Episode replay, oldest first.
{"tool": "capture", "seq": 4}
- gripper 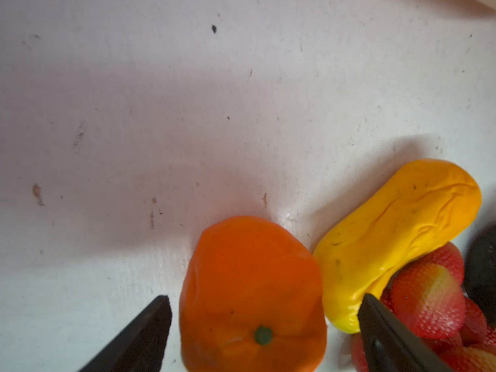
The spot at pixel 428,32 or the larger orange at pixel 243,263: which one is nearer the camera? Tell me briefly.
The larger orange at pixel 243,263, it seems.
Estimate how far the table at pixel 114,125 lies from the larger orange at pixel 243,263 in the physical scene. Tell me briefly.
9.5 cm
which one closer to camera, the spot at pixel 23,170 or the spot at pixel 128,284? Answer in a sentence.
The closer one is the spot at pixel 23,170.
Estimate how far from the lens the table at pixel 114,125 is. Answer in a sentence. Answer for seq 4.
It's roughly 12.2 cm from the lens.
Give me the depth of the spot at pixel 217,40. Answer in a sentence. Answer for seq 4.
I'd say 12.1 cm.
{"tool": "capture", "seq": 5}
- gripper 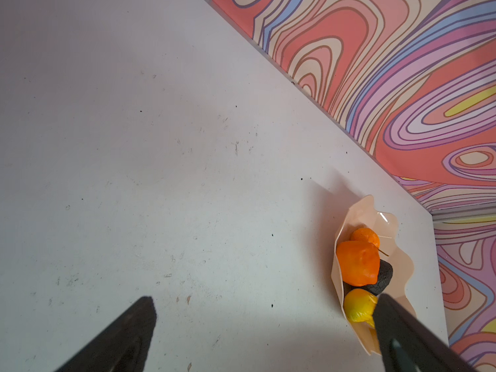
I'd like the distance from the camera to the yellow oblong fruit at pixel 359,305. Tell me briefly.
34.3 cm or so.
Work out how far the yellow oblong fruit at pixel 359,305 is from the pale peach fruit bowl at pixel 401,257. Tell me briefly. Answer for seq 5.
Estimated: 19.1 cm.
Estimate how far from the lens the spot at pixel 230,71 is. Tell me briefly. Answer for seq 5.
37.6 cm, roughly.
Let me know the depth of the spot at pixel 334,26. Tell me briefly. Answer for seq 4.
Roughly 12.8 cm.
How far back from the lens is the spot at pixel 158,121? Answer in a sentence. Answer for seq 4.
The depth is 12.4 cm.
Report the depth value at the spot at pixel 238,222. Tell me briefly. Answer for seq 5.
Approximately 31.9 cm.
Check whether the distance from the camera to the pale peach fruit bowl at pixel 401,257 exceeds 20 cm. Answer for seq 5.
yes
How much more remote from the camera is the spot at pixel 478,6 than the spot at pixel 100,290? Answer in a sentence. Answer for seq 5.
Depth difference is 11.0 cm.
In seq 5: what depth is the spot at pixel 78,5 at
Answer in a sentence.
The camera is 26.6 cm from the spot at pixel 78,5.
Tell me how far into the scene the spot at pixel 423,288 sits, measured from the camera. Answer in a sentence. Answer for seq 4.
The spot at pixel 423,288 sits about 11.9 cm away.
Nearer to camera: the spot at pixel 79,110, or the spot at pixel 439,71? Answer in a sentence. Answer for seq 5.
The spot at pixel 79,110 is in front.
